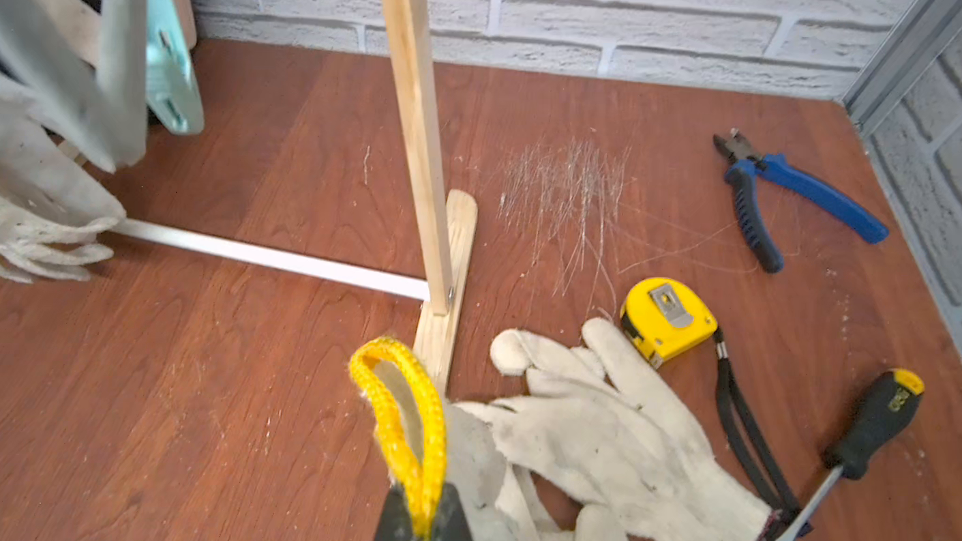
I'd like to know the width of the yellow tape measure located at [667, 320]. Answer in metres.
0.061

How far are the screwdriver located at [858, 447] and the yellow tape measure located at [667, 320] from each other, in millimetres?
131

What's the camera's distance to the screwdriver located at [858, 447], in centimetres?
29.5

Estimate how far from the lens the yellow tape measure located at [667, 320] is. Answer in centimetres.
33.7

